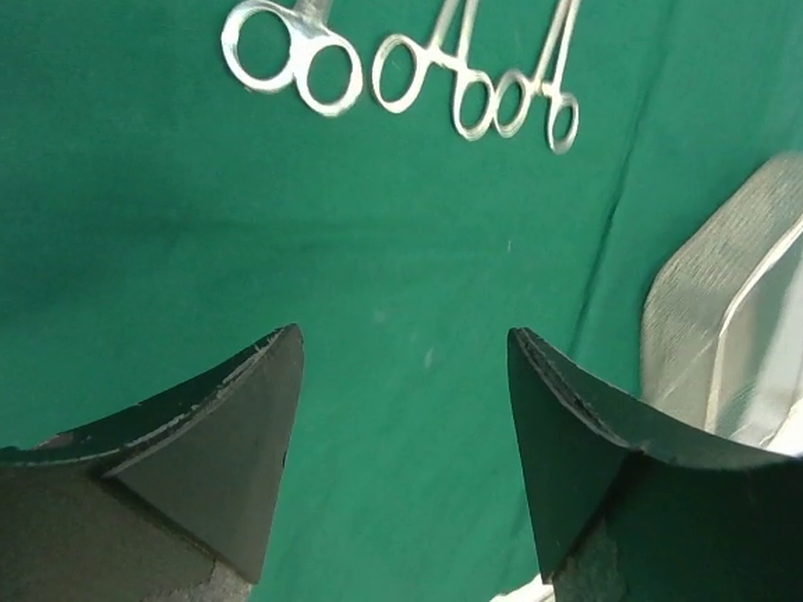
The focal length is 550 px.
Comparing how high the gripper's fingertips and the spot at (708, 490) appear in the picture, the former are higher.
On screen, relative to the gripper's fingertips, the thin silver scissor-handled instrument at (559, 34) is higher.
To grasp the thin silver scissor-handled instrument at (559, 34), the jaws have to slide right.
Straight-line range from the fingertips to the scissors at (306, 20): 11.7 cm.
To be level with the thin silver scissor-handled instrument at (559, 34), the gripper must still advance 18.6 cm.
